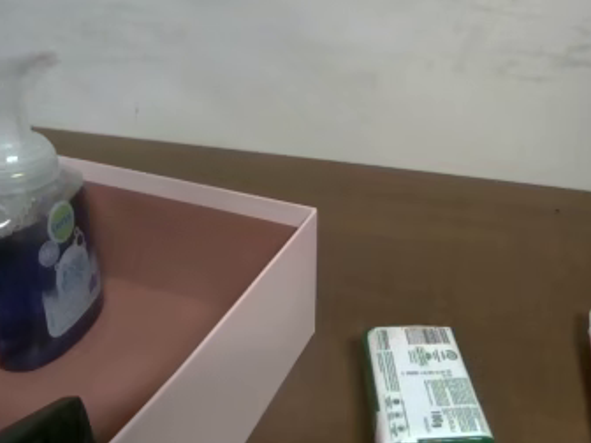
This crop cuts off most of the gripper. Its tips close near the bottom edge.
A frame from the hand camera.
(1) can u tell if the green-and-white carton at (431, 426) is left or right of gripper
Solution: right
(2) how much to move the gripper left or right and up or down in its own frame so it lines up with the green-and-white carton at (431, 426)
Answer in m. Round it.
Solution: right 0.03 m and down 0.14 m
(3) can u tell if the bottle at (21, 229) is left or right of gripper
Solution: left
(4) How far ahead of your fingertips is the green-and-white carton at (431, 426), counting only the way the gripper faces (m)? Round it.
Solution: roughly 0.14 m
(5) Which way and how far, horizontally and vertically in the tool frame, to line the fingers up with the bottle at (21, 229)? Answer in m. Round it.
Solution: left 0.18 m and down 0.06 m
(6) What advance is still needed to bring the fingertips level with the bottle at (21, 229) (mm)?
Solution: roughly 193 mm
